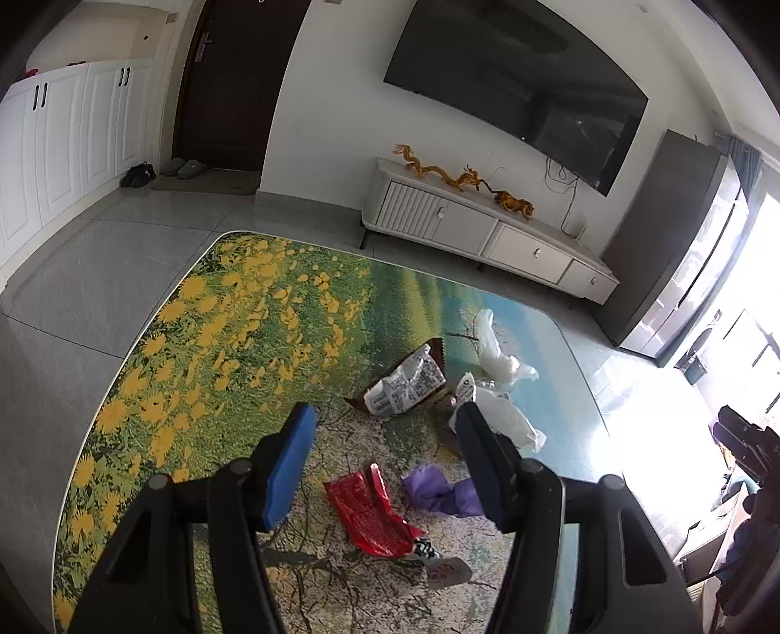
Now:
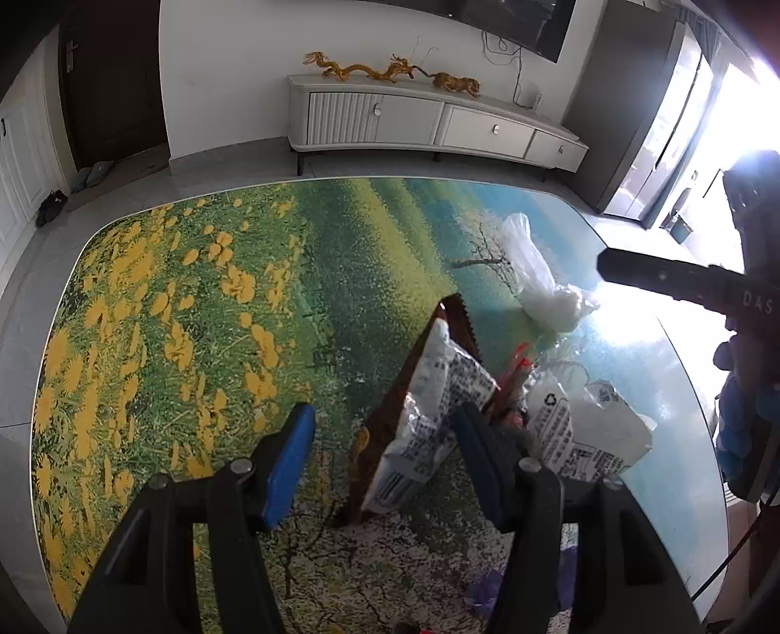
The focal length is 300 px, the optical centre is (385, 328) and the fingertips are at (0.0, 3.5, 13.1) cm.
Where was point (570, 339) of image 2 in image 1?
[508, 391]
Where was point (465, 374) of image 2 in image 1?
[430, 369]
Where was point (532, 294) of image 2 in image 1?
[485, 355]
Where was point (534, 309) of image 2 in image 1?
[485, 365]
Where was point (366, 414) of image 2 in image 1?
[378, 378]
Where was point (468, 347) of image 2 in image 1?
[438, 362]
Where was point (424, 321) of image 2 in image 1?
[419, 345]
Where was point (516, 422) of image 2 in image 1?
[450, 399]
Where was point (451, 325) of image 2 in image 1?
[431, 349]
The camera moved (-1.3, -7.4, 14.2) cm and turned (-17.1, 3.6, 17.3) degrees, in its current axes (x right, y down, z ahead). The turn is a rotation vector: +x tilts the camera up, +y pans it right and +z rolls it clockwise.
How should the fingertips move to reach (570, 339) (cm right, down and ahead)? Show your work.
In image 1: (508, 391)
Lens distortion: too large to triangulate
Depth ≈ 19.0 cm
Right of the camera ≈ 13.6 cm
Down from the camera ≈ 0.8 cm
From the fingertips = (right, down, depth) - fingertips = (13.6, 0.8, 19.0) - (0.0, 3.5, 13.1) = (13.6, -2.7, 5.9) cm
Between the fingers? no
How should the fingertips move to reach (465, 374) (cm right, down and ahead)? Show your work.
In image 1: (430, 369)
Lens distortion: small
Without the rotation = (430, 369) rotated by (17.1, -3.6, -17.3) degrees = (408, 268)
Parallax in y = 268 - 374 = -106 px
Pixels from centre = 268 - 328 = -60 px
Depth = (focal length × move down - pixels from centre × move ahead) / parallax = (300 × (-7.4) - (-60) × 14.2) / (-106) = (-2220 - (-852)) / (-106) = -1368 / (-106) = 12.9 cm
Right of the camera = (x - centre x) × depth / focal length = (465 - 385) × 12.9 / 300 = 3.4 cm
Down from the camera = (y - centre y) × depth / focal length = (374 - 328) × 12.9 / 300 = 2.0 cm
From the fingertips = (right, down, depth) - fingertips = (3.4, 2.0, 12.9) - (0.0, 3.5, 13.1) = (3.4, -1.5, -0.2) cm
Between the fingers? maybe
